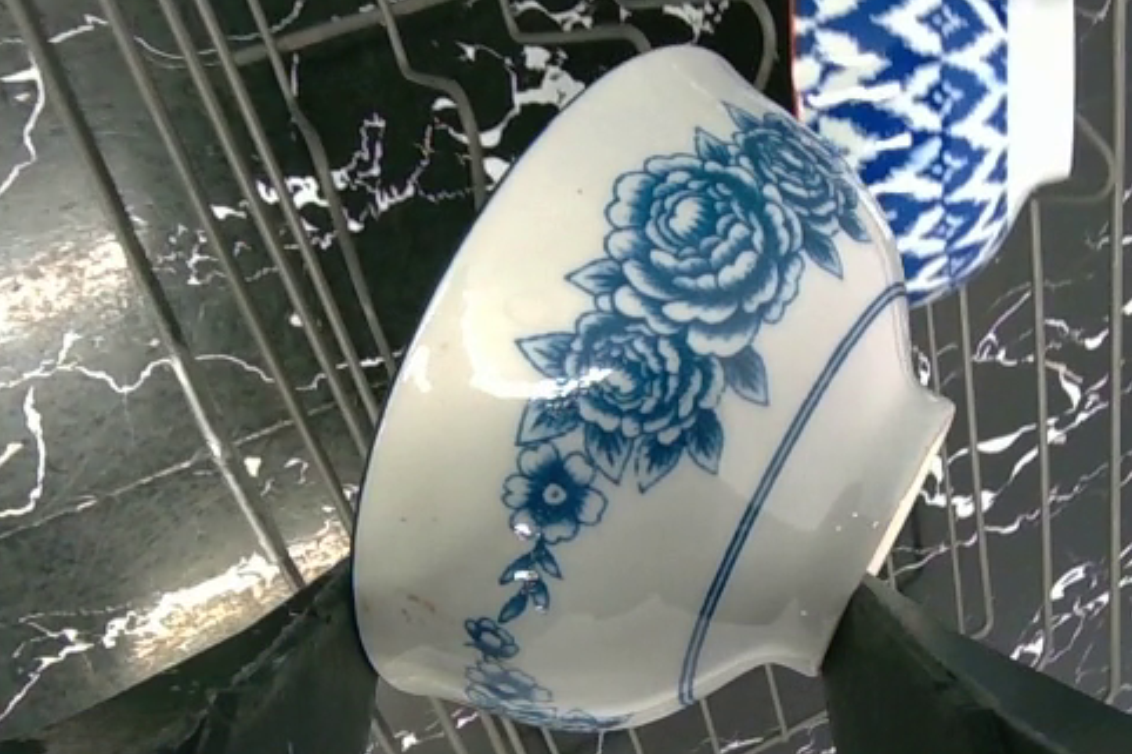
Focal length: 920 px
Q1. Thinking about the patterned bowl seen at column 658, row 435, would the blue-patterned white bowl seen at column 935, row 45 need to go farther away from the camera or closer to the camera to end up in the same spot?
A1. closer

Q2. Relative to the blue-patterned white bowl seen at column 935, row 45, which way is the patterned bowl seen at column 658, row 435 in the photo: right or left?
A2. left

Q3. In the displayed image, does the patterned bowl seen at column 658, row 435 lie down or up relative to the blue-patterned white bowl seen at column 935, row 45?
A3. down

